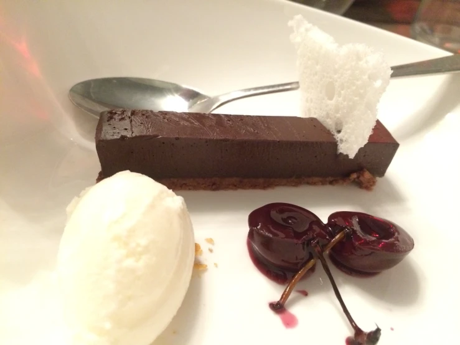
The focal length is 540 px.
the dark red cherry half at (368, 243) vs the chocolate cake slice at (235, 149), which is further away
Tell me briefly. The chocolate cake slice is further.
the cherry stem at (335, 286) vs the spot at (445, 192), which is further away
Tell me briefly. The spot at (445, 192) is further.
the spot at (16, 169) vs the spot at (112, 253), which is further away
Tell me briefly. The spot at (16, 169) is further.
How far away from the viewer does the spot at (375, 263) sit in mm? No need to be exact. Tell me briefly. 149 millimetres from the camera.
